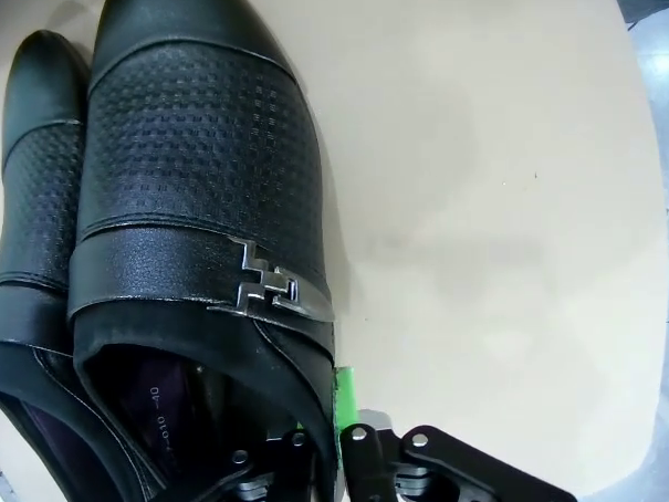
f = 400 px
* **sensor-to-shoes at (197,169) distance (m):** 0.103
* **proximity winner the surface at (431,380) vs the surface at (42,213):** surface at (42,213)
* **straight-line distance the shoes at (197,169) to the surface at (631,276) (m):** 0.210
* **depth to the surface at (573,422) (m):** 0.192
